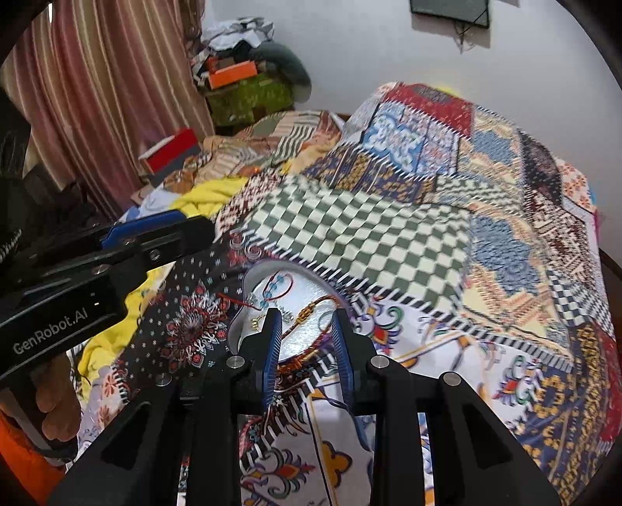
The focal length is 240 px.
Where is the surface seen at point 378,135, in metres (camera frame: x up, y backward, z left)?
(0.243, -0.418, -0.151)

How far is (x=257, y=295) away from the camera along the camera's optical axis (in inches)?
8.33

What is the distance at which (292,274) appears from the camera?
22.1 centimetres

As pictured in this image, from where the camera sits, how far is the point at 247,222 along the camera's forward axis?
27.3cm

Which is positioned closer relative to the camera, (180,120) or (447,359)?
(447,359)

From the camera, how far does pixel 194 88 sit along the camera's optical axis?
1.217 meters

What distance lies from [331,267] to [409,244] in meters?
0.081

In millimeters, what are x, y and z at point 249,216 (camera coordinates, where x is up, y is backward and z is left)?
(50, -286, 65)

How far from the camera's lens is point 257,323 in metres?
0.193

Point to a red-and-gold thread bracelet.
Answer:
[307, 313]

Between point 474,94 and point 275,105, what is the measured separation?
1209 mm

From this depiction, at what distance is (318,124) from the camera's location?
2.745 feet

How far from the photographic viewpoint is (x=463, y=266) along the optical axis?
0.192 metres

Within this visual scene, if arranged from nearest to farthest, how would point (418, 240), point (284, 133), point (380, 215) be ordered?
point (418, 240) → point (380, 215) → point (284, 133)

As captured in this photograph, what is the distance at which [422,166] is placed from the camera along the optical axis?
1.372 feet

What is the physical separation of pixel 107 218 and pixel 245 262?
1.674m

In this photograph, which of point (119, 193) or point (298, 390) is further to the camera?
point (119, 193)

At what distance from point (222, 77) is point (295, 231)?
4.372ft
